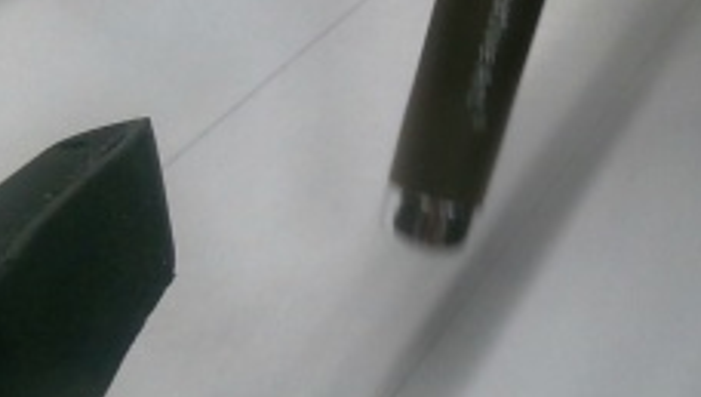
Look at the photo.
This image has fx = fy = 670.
Q: Of the two, the spot at column 290, row 26 and the spot at column 302, row 284, which is closest to the camera?
A: The spot at column 302, row 284.
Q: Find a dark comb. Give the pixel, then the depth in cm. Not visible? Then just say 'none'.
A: none
Q: What's the camera depth reading for the spot at column 407, row 158? Report lengths in cm.
A: 12.3 cm.
Q: Which has the larger depth value, the spot at column 299, row 263 or the long round handle? Not visible? Then just say 'none'.
A: The spot at column 299, row 263.
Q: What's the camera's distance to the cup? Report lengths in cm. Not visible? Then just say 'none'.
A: none
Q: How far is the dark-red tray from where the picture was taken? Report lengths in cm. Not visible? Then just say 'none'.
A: none
